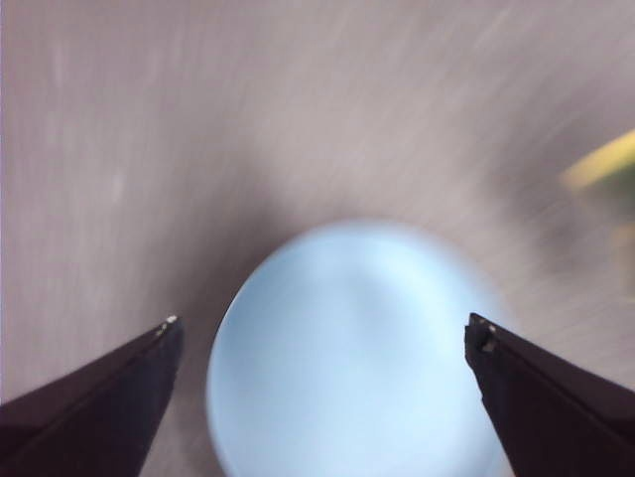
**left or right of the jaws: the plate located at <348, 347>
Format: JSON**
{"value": "right"}

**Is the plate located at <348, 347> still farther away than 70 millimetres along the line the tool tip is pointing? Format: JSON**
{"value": true}

